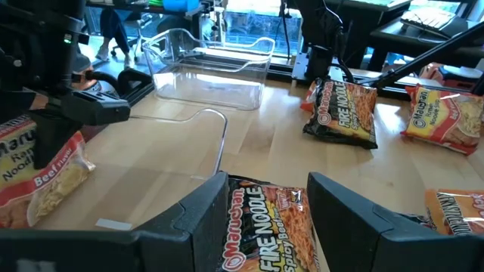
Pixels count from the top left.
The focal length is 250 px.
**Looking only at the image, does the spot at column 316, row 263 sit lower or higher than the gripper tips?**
lower

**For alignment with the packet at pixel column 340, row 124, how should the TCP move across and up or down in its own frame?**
15.7 centimeters to the right and 6.7 centimeters down

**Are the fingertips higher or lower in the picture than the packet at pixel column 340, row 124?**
lower

